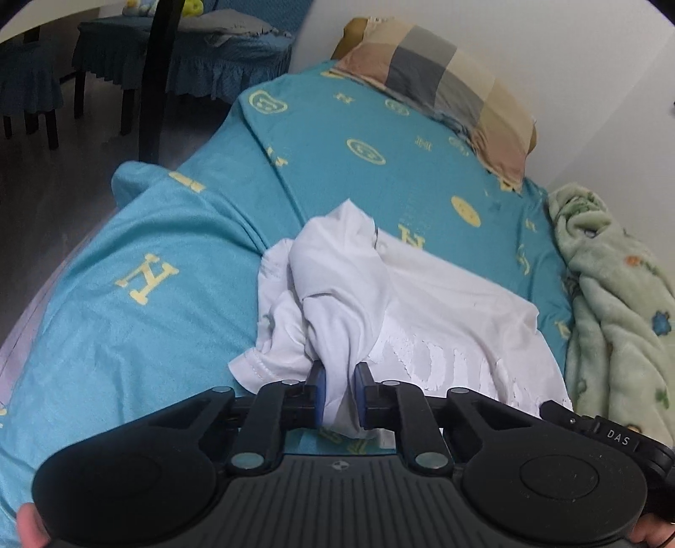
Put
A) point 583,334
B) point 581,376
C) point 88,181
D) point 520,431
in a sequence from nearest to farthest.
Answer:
point 520,431 → point 581,376 → point 583,334 → point 88,181

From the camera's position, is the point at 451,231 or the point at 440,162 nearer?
the point at 451,231

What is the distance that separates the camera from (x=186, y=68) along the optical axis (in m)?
0.685

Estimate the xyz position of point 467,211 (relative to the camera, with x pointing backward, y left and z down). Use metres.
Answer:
(-0.534, -0.233, -0.154)

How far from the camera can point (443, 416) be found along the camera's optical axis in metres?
0.094

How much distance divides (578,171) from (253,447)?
1574 mm

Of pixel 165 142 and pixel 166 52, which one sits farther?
pixel 165 142

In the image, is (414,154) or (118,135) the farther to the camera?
(118,135)

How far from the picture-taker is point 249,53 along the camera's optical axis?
0.681m

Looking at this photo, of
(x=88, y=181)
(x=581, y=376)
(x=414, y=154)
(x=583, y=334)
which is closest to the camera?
(x=581, y=376)

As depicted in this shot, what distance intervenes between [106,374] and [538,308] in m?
0.639

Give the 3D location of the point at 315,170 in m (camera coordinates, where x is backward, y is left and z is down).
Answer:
(-0.403, 0.034, -0.170)

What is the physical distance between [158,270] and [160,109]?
25.49 inches

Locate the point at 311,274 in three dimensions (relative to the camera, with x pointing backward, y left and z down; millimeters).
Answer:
(-188, 18, -12)

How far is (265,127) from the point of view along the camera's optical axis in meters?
0.422

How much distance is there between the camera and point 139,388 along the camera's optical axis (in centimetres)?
17.5

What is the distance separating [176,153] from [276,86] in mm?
565

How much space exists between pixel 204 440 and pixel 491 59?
1.373 m

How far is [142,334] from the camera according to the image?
0.196 metres

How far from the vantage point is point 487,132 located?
2.765 ft

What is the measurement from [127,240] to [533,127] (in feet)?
4.342

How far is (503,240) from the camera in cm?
56.1

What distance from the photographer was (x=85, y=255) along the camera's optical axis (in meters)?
0.216
